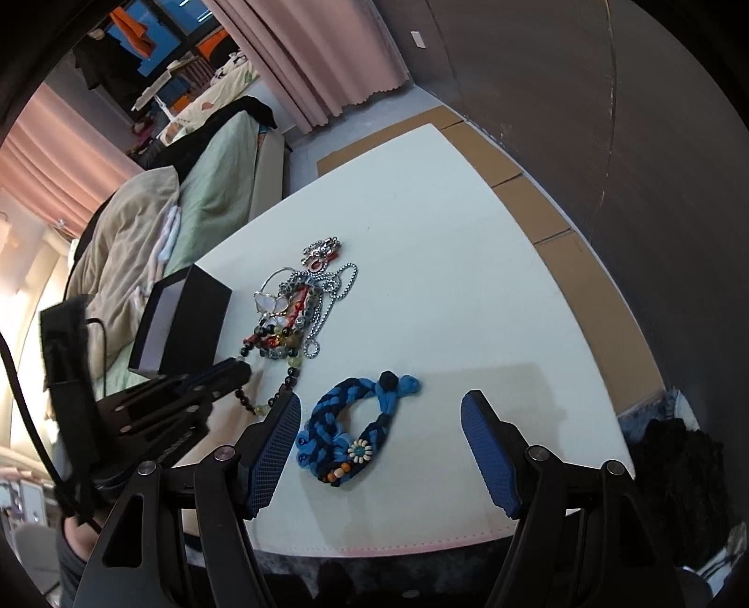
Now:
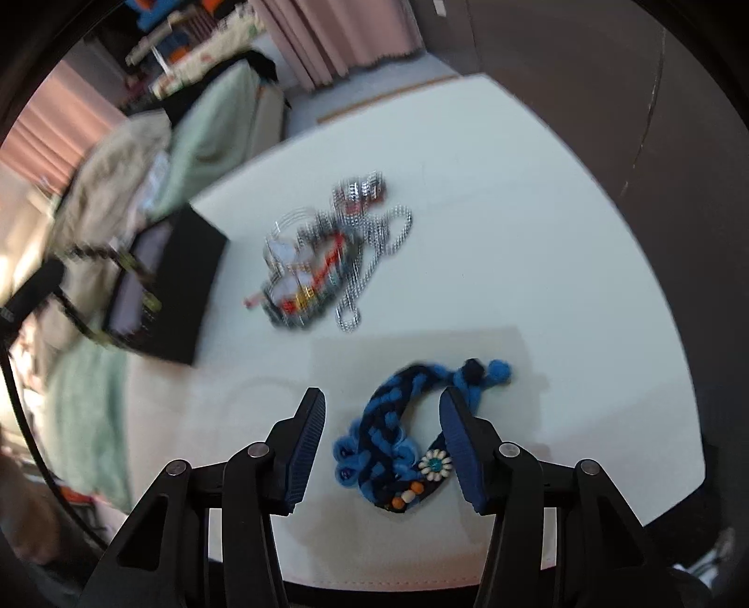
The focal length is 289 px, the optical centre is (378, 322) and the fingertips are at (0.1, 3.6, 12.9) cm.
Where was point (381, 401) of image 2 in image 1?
[323, 405]
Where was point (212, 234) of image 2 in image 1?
[217, 287]
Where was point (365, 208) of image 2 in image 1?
[325, 264]
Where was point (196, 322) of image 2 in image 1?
[207, 357]
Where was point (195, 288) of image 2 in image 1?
[205, 331]
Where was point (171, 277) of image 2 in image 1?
[184, 323]
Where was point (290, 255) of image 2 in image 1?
[272, 305]
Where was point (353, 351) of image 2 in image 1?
[314, 373]
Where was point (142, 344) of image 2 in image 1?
[163, 375]
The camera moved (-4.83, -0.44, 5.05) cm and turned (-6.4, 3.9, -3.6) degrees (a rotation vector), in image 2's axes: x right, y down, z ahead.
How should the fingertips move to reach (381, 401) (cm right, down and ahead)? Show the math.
Same point in image 1: (323, 405)
Lens distortion: small
Without the rotation = (323, 405) rotated by (6.4, -3.9, 3.6) degrees = (300, 368)
Parallax in x = 300 - 381 = -81 px
Pixels from centre = 300 - 378 = -78 px
Depth = (focal length * move right - pixels from centre * move ahead) / parallax = (289 * (-4.83) - (-78) * 5.05) / (-81) = (-1395.87 - (-393.9)) / (-81) = -1001.97 / (-81) = 12.4 cm
Right of the camera = (x - centre x) * depth / focal length = (381 - 378) * 12.4 / 289 = 0.1 cm
Down from the camera = (y - centre y) * depth / focal length = (401 - 322) * 12.4 / 289 = 3.4 cm
Offset = (right, down, depth) - fingertips = (0.1, 3.4, 12.4) - (0.1, 3.6, 12.9) = (0.0, -0.2, -0.5) cm
Between the fingers? yes
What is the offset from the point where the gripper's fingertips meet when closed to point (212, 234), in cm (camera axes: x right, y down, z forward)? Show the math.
Same point in image 1: (217, 287)
Lens distortion: large, but it mostly cancels out here
Without the rotation = (217, 287) rotated by (6.4, -3.9, 3.6) degrees = (190, 240)
Parallax in x = 190 - 212 = -22 px
Pixels from centre = 190 - 378 = -188 px
Depth = (focal length * move right - pixels from centre * move ahead) / parallax = (289 * (-4.83) - (-188) * 5.05) / (-22) = (-1395.87 - (-949.4)) / (-22) = -446.47 / (-22) = 20.3 cm
Right of the camera ~ -13.7 cm
Down from the camera ~ -7.2 cm
Offset = (right, down, depth) - fingertips = (-13.7, -7.2, 20.3) - (0.1, 3.6, 12.9) = (-13.8, -10.8, 7.4) cm
Between the fingers? no
